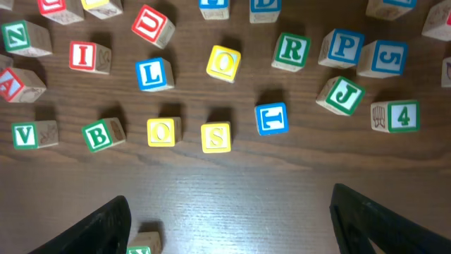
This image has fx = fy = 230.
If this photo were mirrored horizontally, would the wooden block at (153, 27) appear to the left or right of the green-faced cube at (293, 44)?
Right
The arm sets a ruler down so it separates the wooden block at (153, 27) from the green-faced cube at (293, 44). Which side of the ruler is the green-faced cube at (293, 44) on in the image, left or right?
Right
